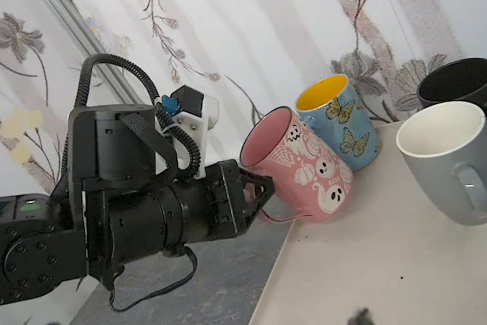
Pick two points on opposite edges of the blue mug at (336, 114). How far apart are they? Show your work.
Physical size ≈ 13.6 cm
Edges: (314, 84), (371, 162)
Size in the image = sqrt((371 - 314)^2 + (162 - 84)^2) = 97 px
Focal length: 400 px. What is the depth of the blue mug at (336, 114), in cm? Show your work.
Depth = focal length * physical size / size in the image = 400 * 13.6 / 97 = 56.1 cm
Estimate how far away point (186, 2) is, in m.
0.742
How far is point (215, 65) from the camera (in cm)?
79.2
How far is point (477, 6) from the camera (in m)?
0.512
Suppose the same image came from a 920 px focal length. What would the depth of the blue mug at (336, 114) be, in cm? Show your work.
Depth = focal length * physical size / size in the image = 920 * 13.6 / 97 = 129.0 cm
